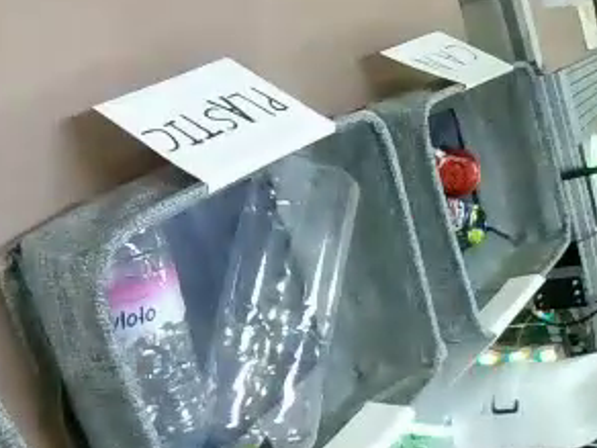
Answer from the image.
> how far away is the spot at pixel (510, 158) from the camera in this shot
It's 86.0 centimetres away.
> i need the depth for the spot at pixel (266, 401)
Looks like 53.6 centimetres.
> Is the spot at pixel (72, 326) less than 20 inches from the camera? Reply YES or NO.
YES
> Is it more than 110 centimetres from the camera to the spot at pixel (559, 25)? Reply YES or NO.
YES
